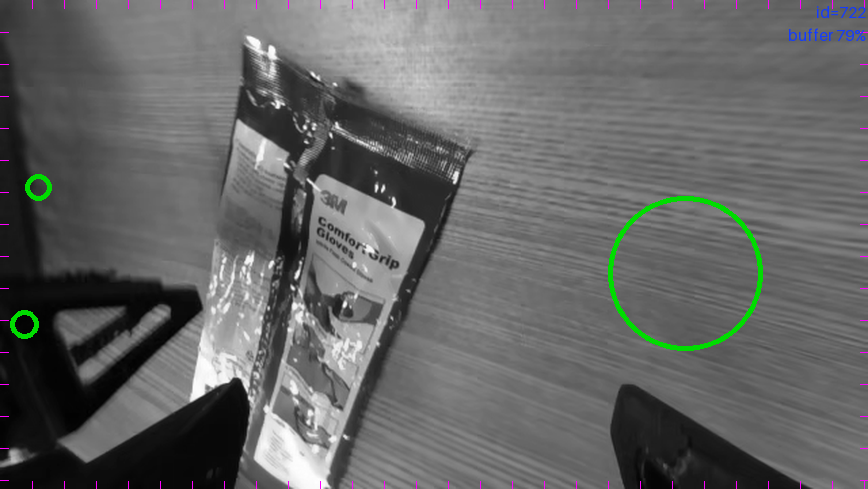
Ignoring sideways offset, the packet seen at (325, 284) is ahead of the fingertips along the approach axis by 15 centimetres.
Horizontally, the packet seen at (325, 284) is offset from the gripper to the left.
